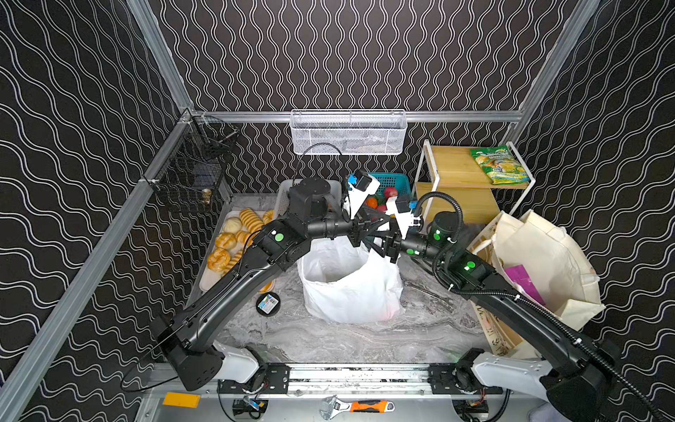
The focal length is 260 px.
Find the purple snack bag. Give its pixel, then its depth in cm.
(519, 273), 80.5 cm
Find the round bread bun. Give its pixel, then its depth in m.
(220, 259), 0.964 m
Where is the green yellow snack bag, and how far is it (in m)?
(502, 167), 0.800 m
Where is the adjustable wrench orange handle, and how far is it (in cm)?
(330, 408), 71.5 cm
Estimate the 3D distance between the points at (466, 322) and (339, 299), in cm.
45.2
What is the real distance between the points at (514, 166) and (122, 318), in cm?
117.1
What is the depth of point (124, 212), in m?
0.645
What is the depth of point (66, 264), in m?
0.522
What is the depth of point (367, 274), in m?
0.678
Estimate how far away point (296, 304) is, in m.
0.907
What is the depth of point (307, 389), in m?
0.744
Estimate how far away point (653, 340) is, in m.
0.543
